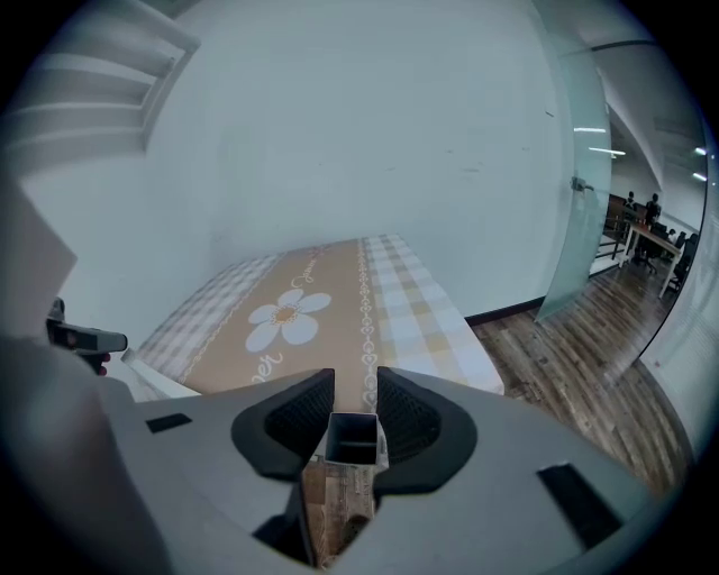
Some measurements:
(1) Tell me how far into the scene point (327, 345) sits, measured from the camera. Measure in m.
Solution: 0.234 m
(2) What depth does the camera see point (318, 136) at, in m?
Solution: 0.526 m
(3) How much depth separates point (452, 340) from point (211, 246), in m?
Solution: 0.526 m
